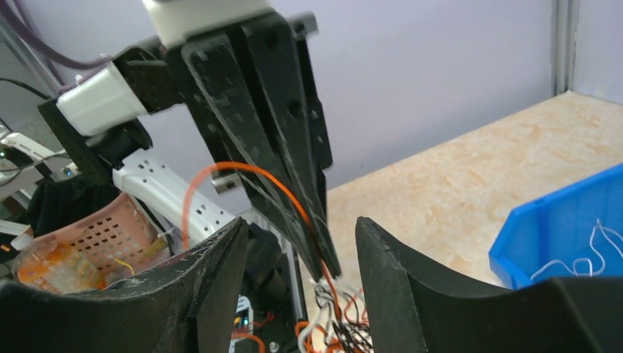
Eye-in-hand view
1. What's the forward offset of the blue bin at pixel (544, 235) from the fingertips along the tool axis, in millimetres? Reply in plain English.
Approximately 115 mm.
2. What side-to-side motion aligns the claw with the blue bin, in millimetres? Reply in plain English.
That's 291 mm right.
